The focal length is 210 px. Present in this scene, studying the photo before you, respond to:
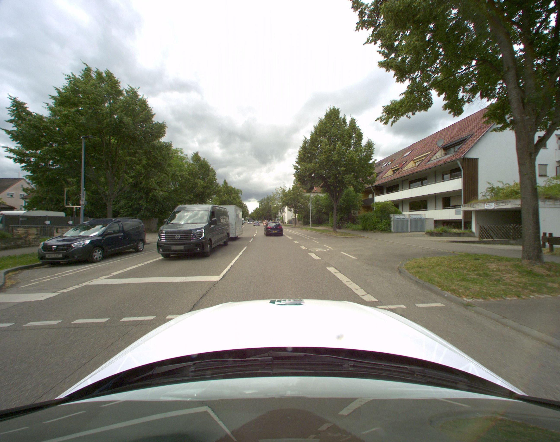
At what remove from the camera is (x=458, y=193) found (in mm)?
21287

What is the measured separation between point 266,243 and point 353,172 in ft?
36.6

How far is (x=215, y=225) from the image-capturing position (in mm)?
10392

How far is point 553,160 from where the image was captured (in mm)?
20167

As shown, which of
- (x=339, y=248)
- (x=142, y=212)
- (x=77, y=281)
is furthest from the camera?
(x=142, y=212)

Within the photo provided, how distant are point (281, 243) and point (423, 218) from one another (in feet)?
46.5

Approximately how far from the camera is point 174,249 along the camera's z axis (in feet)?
29.2

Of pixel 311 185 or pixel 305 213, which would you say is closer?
pixel 311 185

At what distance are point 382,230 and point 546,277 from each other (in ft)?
48.8

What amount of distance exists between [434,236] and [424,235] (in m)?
0.94

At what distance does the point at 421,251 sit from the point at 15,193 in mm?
76949

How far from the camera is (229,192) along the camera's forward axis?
55393mm

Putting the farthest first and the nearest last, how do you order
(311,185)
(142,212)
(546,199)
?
1. (142,212)
2. (311,185)
3. (546,199)

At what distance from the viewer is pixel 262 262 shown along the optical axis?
771 centimetres

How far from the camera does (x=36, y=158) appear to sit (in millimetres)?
10419

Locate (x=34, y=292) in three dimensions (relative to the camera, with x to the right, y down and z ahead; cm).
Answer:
(-582, 167, 489)

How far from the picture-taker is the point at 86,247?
26.1 feet

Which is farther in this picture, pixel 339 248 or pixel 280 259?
pixel 339 248

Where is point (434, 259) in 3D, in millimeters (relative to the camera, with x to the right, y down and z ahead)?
(5022, 1294, 6993)

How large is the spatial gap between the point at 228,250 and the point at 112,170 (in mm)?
9606

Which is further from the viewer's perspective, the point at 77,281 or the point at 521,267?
the point at 77,281

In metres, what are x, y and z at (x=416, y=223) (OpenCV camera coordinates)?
(12.18, 0.34, 19.22)

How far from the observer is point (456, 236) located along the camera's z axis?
54.5ft
